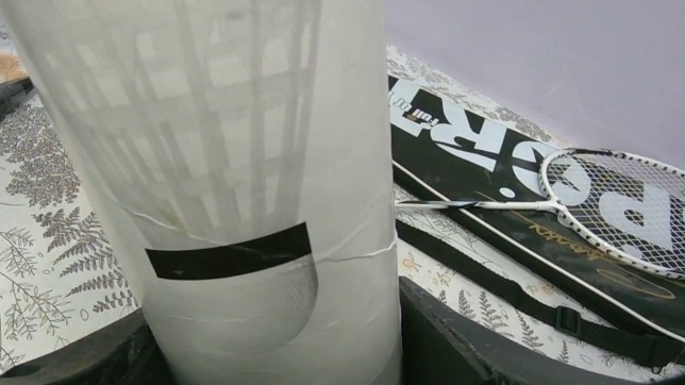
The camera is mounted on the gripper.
Distance from the claw tips to the thin black strap @ (649, 350) is estimated at 14.2 inches.
